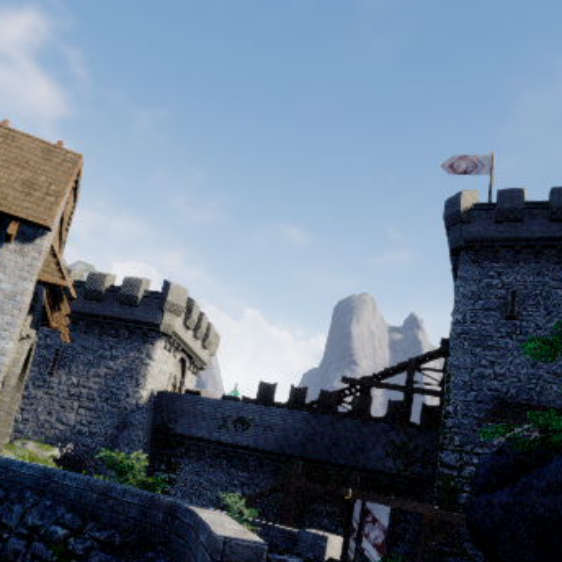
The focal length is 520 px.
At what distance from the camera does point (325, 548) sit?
556 inches

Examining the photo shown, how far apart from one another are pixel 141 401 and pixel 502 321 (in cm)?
2127

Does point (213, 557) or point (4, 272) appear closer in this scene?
point (213, 557)

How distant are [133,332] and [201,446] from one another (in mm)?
8571

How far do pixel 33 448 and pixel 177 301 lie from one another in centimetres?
1428

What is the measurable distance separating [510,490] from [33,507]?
7445 mm

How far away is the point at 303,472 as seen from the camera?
96.1 feet

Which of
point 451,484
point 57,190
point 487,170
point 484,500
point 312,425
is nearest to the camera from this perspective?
point 484,500

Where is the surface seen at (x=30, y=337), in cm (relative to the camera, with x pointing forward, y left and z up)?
(1397, 685, -158)

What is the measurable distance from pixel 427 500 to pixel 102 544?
24.0 m

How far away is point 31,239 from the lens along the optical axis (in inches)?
500

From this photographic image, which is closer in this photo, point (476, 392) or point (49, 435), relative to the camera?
point (476, 392)

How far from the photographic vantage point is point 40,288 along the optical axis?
48.2 feet

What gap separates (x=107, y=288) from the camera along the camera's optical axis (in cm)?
3427

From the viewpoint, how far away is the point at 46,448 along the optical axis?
2120 cm

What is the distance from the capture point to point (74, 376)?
32.7 metres

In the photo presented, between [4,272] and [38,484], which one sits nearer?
[38,484]

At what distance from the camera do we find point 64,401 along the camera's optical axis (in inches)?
1263

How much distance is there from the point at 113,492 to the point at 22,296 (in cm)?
667

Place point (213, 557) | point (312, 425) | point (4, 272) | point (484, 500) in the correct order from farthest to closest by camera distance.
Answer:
1. point (312, 425)
2. point (4, 272)
3. point (484, 500)
4. point (213, 557)

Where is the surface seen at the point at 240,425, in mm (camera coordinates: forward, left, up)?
(30924, 2463, -8857)

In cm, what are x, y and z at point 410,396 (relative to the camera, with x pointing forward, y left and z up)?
(3183, -795, -719)

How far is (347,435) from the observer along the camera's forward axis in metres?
29.0
